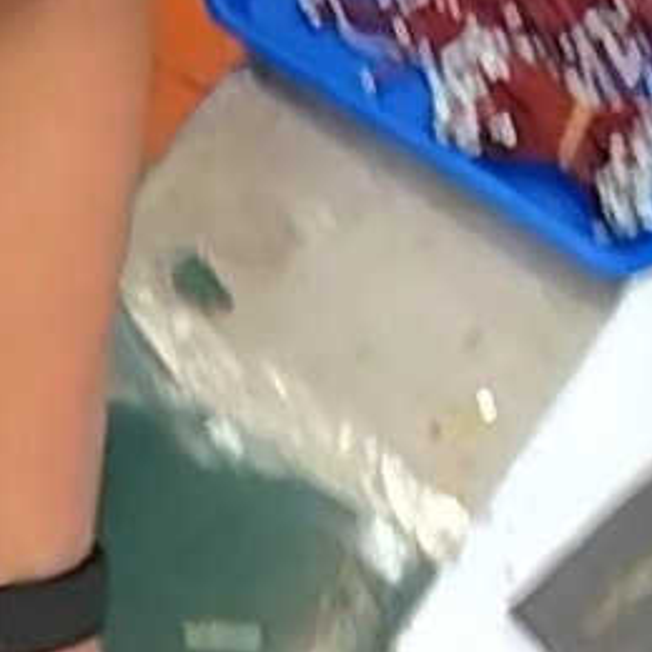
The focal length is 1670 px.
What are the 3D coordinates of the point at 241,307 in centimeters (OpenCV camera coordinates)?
(-3.6, -0.8, 72.2)

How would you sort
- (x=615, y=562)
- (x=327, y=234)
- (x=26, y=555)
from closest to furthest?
(x=26, y=555) < (x=615, y=562) < (x=327, y=234)

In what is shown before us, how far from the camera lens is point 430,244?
0.735 metres

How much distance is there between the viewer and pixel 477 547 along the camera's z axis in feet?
2.200

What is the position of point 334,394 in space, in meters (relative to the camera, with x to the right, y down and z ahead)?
(0.004, 0.029, 0.712)

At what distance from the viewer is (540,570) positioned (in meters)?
0.665

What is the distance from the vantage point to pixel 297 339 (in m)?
0.719

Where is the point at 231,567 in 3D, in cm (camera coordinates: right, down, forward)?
(-3.8, 9.9, 68.7)

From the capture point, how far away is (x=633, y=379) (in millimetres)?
688

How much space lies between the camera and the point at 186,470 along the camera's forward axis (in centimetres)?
69.9

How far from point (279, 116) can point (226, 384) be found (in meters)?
0.126

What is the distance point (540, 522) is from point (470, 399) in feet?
0.231

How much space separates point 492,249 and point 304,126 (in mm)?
101

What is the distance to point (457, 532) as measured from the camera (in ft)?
2.255

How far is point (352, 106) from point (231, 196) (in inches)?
2.67

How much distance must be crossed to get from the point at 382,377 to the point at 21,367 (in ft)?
0.952

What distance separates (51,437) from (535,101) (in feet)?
1.106

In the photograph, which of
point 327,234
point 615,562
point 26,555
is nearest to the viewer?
point 26,555

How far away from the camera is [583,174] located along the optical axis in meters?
0.712

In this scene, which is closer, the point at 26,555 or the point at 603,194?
the point at 26,555

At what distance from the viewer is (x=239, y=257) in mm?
730

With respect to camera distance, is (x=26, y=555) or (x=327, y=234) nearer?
(x=26, y=555)
